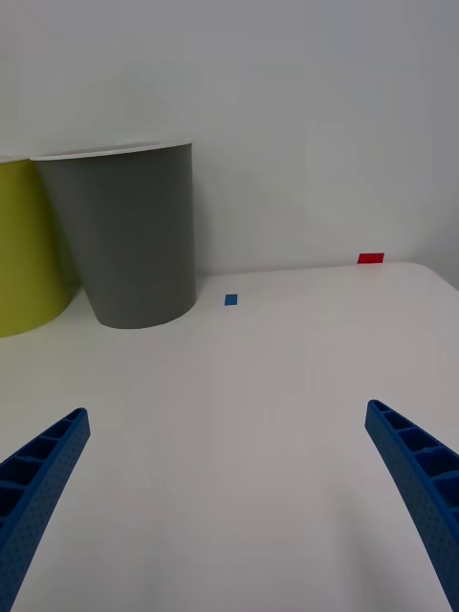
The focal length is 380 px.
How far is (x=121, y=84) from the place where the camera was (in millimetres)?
534

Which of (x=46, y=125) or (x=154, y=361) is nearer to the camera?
(x=154, y=361)

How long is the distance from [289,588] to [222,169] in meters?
0.537

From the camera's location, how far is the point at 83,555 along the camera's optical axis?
9.60 inches

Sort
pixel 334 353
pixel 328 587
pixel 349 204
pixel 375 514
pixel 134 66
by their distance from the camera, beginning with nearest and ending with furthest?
pixel 328 587 → pixel 375 514 → pixel 334 353 → pixel 134 66 → pixel 349 204

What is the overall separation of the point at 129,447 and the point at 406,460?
269mm

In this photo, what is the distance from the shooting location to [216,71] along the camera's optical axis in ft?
1.726

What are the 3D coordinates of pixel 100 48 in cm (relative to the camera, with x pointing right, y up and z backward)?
(-17.2, 36.0, -51.3)

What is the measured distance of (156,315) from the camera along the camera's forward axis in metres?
0.516

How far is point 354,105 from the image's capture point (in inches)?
21.51

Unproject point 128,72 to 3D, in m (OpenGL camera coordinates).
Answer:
(-0.137, 0.335, -0.526)

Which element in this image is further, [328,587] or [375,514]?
[375,514]

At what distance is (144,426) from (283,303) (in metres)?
0.284

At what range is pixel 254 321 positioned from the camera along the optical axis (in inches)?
20.09

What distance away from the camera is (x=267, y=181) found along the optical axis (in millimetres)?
599

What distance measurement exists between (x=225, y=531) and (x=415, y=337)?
31.9 centimetres

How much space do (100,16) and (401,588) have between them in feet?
2.212

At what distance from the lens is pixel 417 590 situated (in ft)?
0.691

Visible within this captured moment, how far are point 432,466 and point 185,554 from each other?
19.2 centimetres

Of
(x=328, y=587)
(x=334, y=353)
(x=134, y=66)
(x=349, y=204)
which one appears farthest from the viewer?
(x=349, y=204)

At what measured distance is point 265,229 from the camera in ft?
2.092

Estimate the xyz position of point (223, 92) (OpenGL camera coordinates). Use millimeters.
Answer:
(-3, 313, -538)

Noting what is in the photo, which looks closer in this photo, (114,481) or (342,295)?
(114,481)
